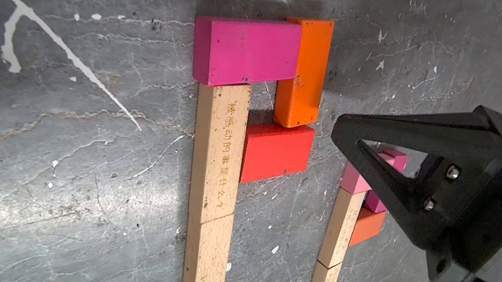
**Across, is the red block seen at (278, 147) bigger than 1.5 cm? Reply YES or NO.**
YES

